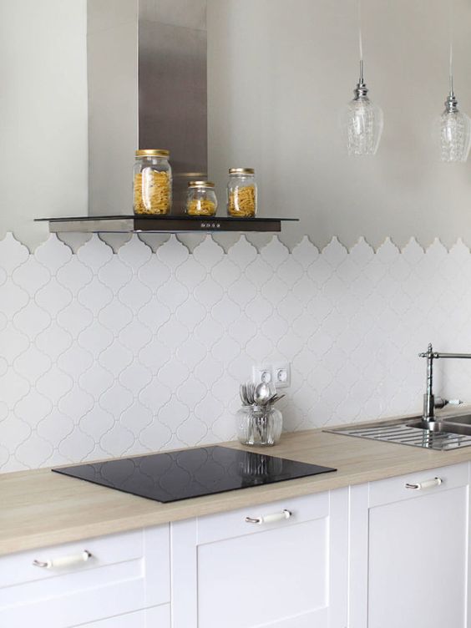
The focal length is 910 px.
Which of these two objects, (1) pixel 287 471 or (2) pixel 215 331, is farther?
(2) pixel 215 331

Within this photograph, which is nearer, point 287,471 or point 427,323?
point 287,471

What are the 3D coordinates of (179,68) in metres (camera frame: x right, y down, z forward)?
(-0.15, -0.67, 2.46)

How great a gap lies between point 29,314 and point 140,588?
2.77ft

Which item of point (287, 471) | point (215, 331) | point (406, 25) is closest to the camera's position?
point (287, 471)

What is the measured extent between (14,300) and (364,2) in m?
1.76

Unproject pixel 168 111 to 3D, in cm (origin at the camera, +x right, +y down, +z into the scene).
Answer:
(-18, -54, 243)

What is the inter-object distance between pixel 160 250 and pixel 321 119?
33.8 inches

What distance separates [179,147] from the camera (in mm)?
2473

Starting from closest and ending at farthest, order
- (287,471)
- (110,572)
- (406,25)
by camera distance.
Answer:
(110,572) < (287,471) < (406,25)

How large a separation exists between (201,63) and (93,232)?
22.2 inches

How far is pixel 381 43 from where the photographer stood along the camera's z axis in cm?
339

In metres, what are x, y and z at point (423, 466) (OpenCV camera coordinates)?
(0.55, 0.44, 2.63)

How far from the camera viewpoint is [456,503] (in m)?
2.78

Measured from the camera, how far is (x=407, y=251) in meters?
3.52

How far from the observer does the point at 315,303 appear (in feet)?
10.5

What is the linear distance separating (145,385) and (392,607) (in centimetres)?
97

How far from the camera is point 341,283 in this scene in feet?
10.8

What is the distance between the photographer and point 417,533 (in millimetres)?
2666

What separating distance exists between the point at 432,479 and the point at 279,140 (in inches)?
48.6

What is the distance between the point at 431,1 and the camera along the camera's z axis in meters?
3.57

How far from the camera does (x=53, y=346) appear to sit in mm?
2535
